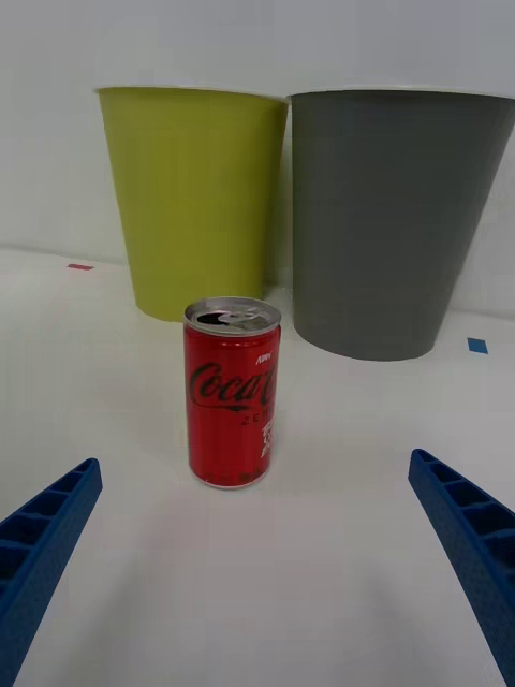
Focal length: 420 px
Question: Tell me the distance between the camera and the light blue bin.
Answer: I don't see a light blue bin.

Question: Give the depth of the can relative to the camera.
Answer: That's 8.6 in.

